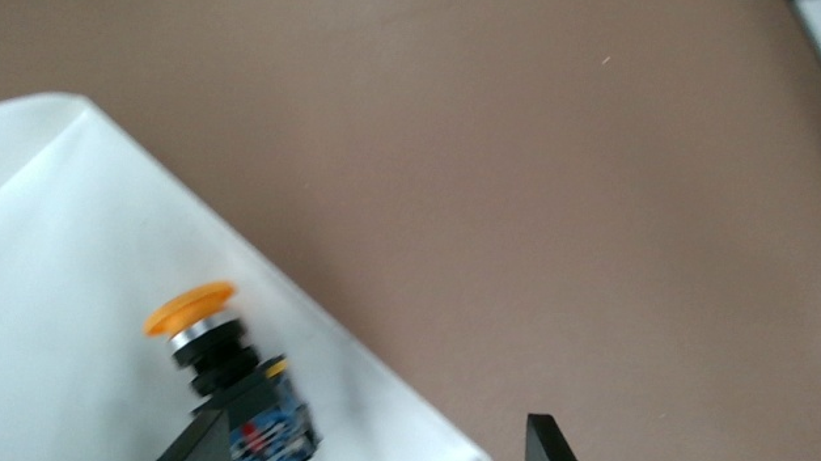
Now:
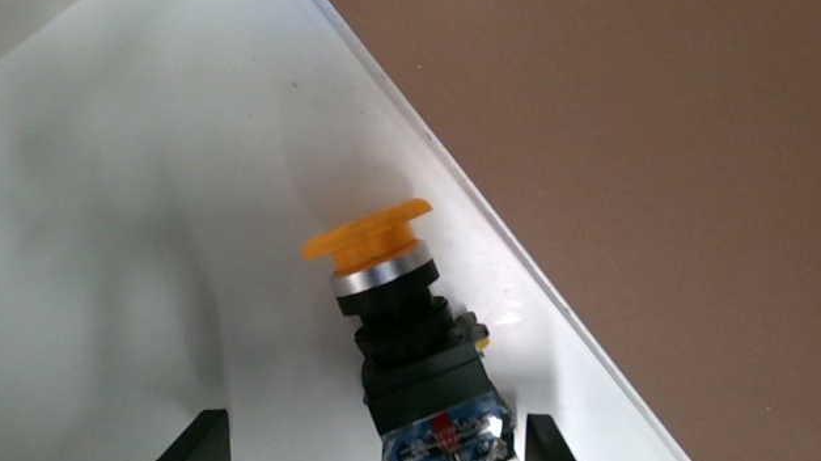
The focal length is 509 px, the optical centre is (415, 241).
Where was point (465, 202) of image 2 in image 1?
[268, 278]
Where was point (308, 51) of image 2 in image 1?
[153, 199]
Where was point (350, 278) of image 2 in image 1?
[176, 338]
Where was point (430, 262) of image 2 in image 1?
[236, 320]
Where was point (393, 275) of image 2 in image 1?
[203, 330]
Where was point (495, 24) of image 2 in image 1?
[364, 143]
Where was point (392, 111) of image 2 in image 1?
[212, 227]
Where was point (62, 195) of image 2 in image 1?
out of view
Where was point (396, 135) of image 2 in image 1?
[217, 242]
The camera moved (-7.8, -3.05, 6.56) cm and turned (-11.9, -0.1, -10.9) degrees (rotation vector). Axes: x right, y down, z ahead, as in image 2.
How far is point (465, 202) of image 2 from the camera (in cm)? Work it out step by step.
Same point in image 1: (268, 278)
Lens distortion: small
Corrected for the turn = (268, 278) rotated by (11.9, 0.1, 10.9) degrees = (273, 144)
Shift in x = 273 - 465 = -192 px
Pixels from centre = 273 - 415 = -142 px
Depth = (focal length × move right - pixels from centre × move ahead) / shift = (509 × (-7.8) - (-142) × 6.56) / (-192) = (-3970.2 - (-931.52)) / (-192) = -3038.68 / (-192) = 15.8 cm
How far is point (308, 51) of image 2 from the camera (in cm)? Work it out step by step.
Same point in image 1: (153, 199)
Lens distortion: small
Corrected for the turn = (153, 199) rotated by (11.9, 0.1, 10.9) degrees = (165, 38)
Shift in x = 165 - 308 = -143 px
Pixels from centre = 165 - 415 = -250 px
Depth = (focal length × move right - pixels from centre × move ahead) / shift = (509 × (-7.8) - (-250) × 6.56) / (-143) = (-3970.2 - (-1640)) / (-143) = -2330.2 / (-143) = 16.3 cm
